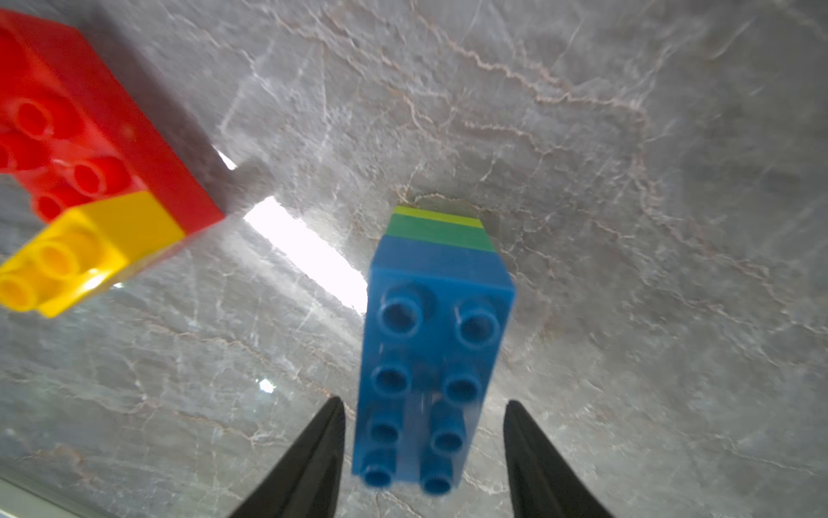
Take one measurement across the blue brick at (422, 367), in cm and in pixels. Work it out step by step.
Actual span ≈ 3.1 cm
Opposite edges: (362, 358), (489, 378)
Apparent span = √((489 - 362)² + (378 - 358)²) = 129 px
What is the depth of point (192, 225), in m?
0.093
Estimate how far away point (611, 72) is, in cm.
9.0
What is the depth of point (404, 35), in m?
0.087
